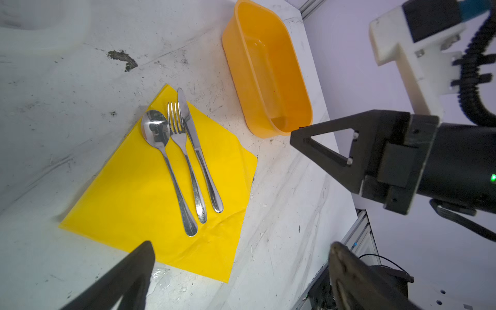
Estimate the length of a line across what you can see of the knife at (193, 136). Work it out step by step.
Real size ≈ 18.6 cm
Opposite edges: (177, 90), (220, 212)
Size in the image = √((220 − 177)² + (212 − 90)²) = 129 px
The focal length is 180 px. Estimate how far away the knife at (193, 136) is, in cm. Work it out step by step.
Depth = focal length × real size / size in the image = 180 × 18.6 / 129 = 26.0 cm
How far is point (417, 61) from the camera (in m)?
0.126
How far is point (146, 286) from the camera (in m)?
0.087
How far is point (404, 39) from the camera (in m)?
0.129
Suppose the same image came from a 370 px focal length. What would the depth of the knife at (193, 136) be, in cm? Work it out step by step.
Depth = focal length × real size / size in the image = 370 × 18.6 / 129 = 53.3 cm
